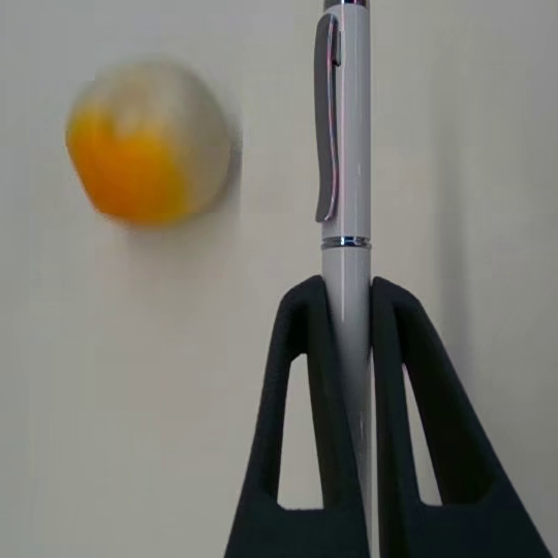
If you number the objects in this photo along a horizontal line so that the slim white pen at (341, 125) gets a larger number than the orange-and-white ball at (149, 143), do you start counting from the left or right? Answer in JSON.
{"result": "left"}
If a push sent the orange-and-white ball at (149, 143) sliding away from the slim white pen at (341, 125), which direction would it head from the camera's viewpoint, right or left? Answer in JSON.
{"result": "left"}
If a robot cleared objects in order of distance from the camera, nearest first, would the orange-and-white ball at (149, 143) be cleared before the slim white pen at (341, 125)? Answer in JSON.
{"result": "no"}
